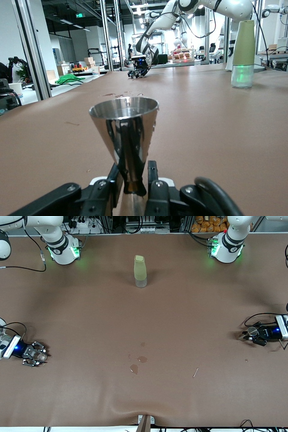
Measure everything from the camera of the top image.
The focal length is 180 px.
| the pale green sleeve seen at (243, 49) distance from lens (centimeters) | 61.0 |
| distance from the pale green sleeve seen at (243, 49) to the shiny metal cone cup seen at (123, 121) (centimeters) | 66.2 |
